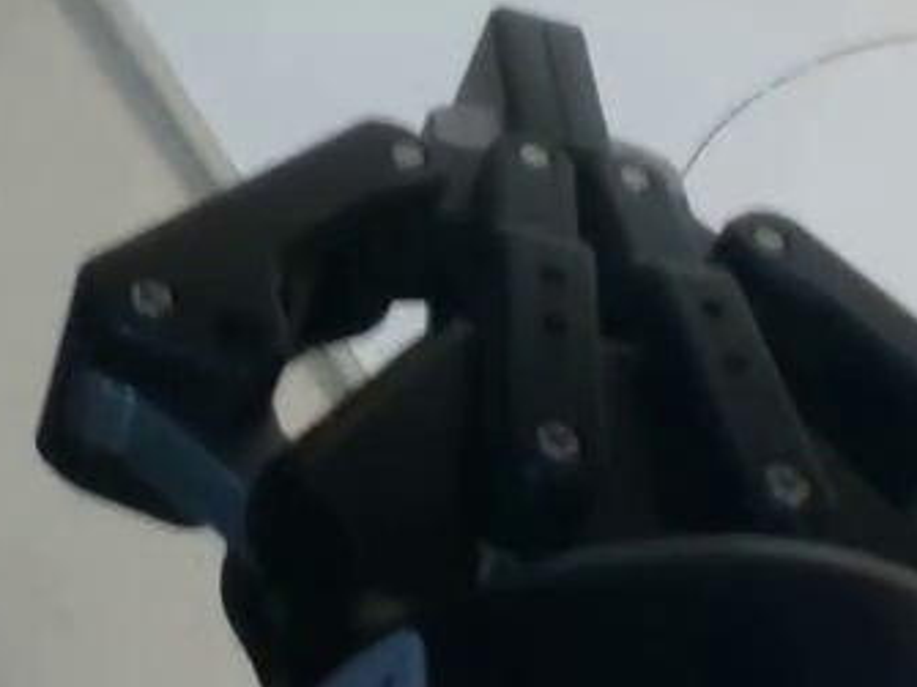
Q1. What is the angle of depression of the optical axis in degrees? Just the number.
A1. 44

